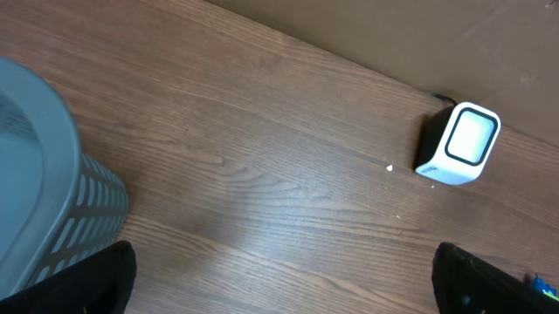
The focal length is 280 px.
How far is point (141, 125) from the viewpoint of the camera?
432mm

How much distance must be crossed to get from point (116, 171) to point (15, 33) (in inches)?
10.18

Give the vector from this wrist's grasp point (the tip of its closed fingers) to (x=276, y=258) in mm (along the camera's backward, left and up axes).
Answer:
(-340, 7, -121)

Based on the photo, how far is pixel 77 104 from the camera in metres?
0.42

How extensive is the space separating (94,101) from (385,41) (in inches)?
18.40

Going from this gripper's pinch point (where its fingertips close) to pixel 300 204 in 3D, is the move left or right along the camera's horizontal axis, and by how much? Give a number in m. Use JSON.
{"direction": "right", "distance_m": 0.031}

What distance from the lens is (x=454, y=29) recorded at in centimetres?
40.0

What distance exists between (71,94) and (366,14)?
46.0 cm

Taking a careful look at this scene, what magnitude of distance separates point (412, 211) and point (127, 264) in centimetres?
49.3

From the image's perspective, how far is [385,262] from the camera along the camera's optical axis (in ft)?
1.54

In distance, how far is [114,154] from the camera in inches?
16.41

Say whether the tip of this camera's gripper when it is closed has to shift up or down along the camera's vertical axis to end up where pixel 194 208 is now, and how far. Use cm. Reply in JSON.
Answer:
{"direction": "down", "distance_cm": 4.3}

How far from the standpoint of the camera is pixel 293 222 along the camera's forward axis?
45.0 centimetres

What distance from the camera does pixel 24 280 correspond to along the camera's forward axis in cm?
14.1

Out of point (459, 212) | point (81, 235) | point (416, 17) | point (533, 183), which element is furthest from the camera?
point (533, 183)

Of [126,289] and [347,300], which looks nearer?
[126,289]

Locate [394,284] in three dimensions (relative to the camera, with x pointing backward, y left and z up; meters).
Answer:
(-0.464, -0.186, -0.209)

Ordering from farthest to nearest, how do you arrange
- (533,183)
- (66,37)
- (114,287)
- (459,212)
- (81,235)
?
(533,183)
(459,212)
(66,37)
(81,235)
(114,287)

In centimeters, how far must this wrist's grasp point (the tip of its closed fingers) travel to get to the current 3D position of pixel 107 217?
26.9

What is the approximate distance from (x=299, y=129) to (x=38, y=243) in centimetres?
38.3

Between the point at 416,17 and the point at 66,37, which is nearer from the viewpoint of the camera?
the point at 416,17

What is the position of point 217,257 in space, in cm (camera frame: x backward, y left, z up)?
(-41.9, 9.4, -14.8)

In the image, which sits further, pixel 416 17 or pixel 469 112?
pixel 469 112

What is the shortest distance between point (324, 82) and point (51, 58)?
1.419 ft

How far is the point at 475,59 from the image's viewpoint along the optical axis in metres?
0.44

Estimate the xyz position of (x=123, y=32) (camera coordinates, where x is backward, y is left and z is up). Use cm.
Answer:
(-45.3, 25.5, 20.2)

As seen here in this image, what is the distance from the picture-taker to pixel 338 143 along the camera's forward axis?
49.2cm
